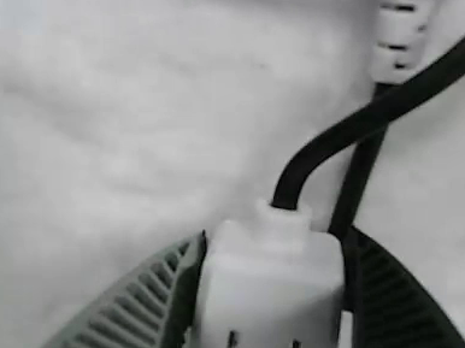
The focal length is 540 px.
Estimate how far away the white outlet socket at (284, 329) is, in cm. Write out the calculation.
Physical size ≈ 2.7 cm
Opposite edges: (194, 316), (336, 337)
Apparent size = √((336 - 194)² + (337 - 316)²) = 144 px
Distance from the camera = focal length × physical size / apparent size = 540 × 2.7 / 144 = 10.1 cm
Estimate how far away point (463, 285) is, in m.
0.14
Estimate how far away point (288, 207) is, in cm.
10.6
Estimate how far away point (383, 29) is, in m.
0.11
